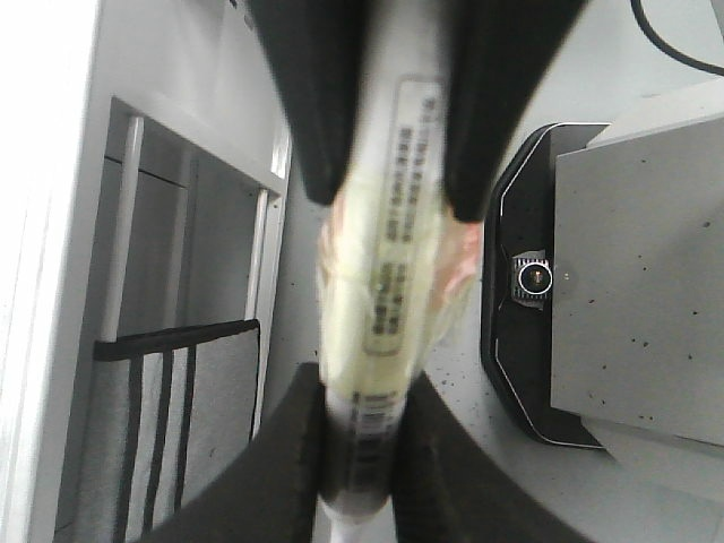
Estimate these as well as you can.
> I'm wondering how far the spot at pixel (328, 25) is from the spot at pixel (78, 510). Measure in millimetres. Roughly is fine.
357 millimetres.
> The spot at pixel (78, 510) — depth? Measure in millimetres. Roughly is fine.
328 millimetres.
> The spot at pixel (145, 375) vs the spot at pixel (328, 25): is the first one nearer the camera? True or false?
False.
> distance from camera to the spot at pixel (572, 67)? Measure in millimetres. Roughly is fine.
1051 millimetres.
